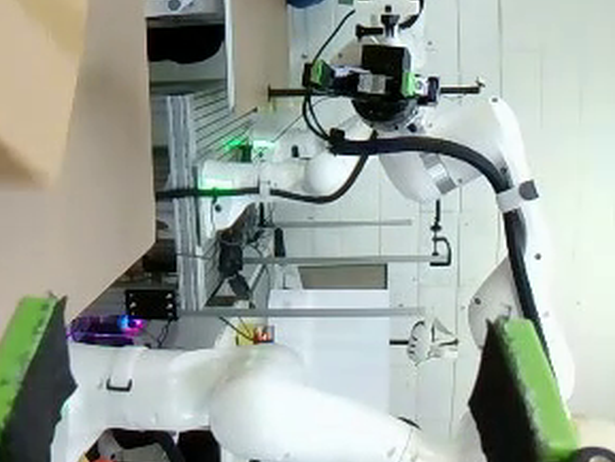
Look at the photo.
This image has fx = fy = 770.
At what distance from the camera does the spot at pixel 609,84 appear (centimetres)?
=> Roughly 326.5 centimetres.
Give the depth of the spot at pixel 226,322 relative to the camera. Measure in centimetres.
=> Roughly 213.3 centimetres.
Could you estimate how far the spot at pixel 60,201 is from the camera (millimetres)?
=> Roughly 837 millimetres.
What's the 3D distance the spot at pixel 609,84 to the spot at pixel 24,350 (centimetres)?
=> Roughly 350.2 centimetres.
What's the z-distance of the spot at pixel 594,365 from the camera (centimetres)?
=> Roughly 360.3 centimetres.
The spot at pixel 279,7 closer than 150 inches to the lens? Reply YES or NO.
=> YES.
